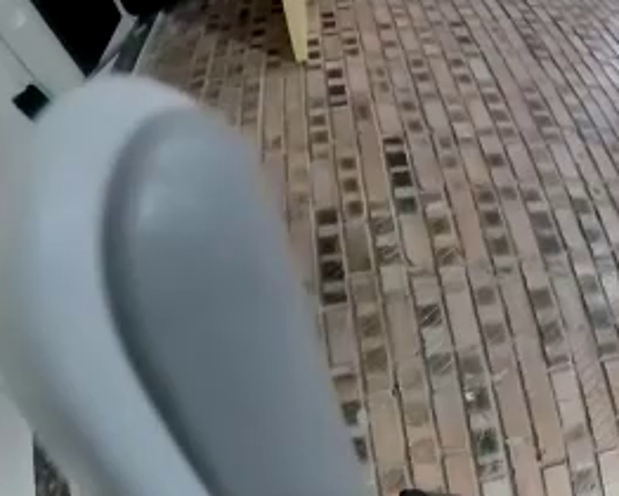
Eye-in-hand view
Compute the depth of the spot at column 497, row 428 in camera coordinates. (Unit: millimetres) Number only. 514
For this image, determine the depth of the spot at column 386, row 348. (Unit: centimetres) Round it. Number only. 63
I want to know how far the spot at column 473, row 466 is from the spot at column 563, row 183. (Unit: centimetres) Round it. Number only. 68
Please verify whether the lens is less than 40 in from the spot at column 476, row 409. yes
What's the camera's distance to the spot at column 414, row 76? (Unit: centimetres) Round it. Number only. 97
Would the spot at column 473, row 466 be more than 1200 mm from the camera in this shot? no
